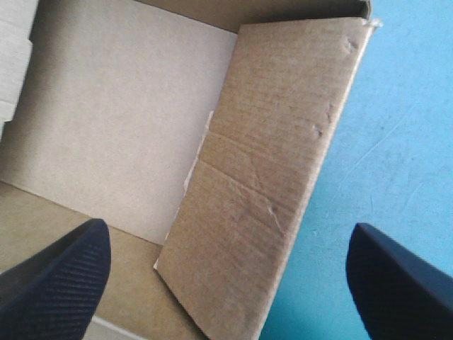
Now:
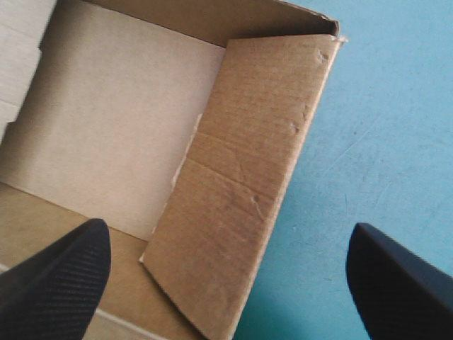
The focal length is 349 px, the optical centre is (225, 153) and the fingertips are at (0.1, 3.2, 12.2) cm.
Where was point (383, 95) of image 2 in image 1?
[415, 84]
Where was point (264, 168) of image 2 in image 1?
[283, 176]
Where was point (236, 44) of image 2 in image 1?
[249, 31]
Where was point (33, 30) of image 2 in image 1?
[21, 20]
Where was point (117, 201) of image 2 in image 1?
[126, 203]
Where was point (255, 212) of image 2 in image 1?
[274, 225]
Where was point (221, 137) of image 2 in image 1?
[234, 138]
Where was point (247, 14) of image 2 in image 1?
out of view
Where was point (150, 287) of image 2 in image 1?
[164, 297]
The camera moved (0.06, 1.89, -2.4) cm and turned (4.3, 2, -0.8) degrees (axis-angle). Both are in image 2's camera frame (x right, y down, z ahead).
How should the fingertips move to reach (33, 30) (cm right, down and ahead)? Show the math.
Match in image 1: (21, 20)
Lens distortion: small
With the camera's turn undone = (21, 20) rotated by (-4.3, -2, 0.8) degrees = (12, 44)
Disparity in x = 12 - 33 = -21 px
Pixels from centre = 12 - 225 = -213 px
Depth = (focal length * move right - pixels from centre * move ahead) / disparity = (349 * 0.06 - (-213) * (-2.4)) / (-21) = (20.94 - 511.2) / (-21) = -490.26 / (-21) = 23.3 cm
Right of the camera: about -12.7 cm
Down from the camera: about -8.1 cm
From the fingertips = (right, down, depth) - fingertips = (-12.7, -8.1, 23.3) - (0.1, 3.2, 12.2) = (-12.8, -11.3, 11.1) cm
Would the fingertips close on that exact spot? no
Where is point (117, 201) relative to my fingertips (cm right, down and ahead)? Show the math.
Match in image 1: (126, 203)
Lens distortion: small
With the camera's turn undone = (126, 203) rotated by (-4.3, -2, 0.8) degrees = (110, 229)
Disparity in y = 229 - 201 = 28 px
Pixels from centre = 229 - 153 = 76 px
Depth = (focal length * move down - pixels from centre * move ahead) / disparity = (349 * 1.89 - 76 * (-2.4)) / 28 = (659.61 - (-182.4)) / 28 = 842.01 / 28 = 30.1 cm
Right of the camera = (x - centre x) * depth / focal length = (117 - 225) * 30.1 / 349 = -9.3 cm
Down from the camera = (y - centre y) * depth / focal length = (201 - 153) * 30.1 / 349 = 4.1 cm
From the fingertips = (right, down, depth) - fingertips = (-9.3, 4.1, 30.1) - (0.1, 3.2, 12.2) = (-9.4, 0.9, 17.9) cm
Would the fingertips close on that exact spot? no
